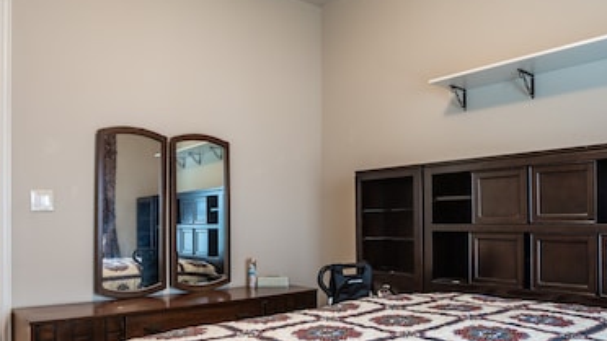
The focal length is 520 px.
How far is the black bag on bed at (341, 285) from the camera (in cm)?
310.9
